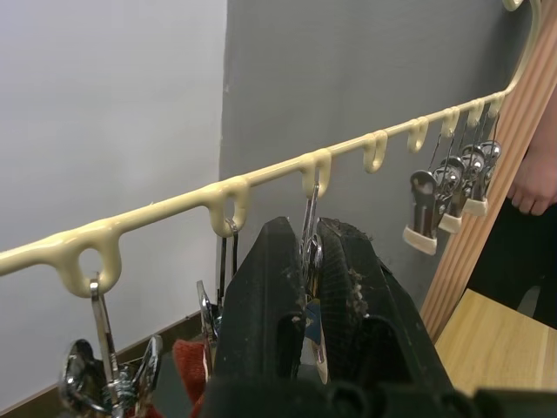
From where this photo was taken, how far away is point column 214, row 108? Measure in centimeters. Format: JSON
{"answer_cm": 89.8}
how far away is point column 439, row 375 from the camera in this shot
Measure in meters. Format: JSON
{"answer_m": 0.056}
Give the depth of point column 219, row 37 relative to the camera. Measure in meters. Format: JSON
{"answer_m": 0.852}
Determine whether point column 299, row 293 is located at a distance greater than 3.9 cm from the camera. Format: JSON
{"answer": true}
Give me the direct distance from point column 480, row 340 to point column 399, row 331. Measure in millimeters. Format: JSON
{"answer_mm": 491}
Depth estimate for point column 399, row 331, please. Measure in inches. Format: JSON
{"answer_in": 2.4}
